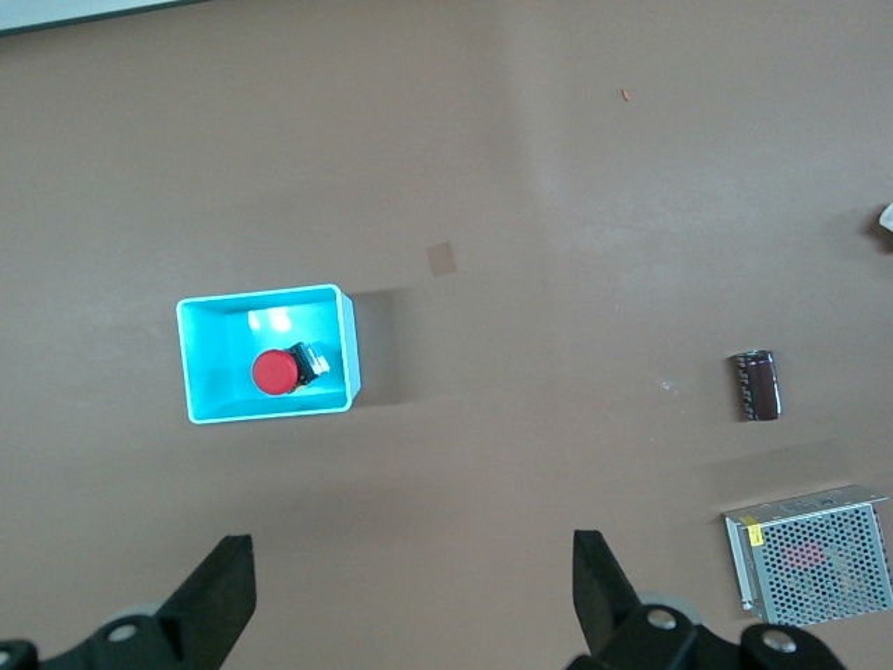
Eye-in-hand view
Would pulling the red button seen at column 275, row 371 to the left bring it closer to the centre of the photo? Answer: No
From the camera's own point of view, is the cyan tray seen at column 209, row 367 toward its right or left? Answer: Left
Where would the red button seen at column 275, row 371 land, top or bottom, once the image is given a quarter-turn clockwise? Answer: Top
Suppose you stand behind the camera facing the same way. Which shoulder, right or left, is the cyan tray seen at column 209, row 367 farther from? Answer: Right
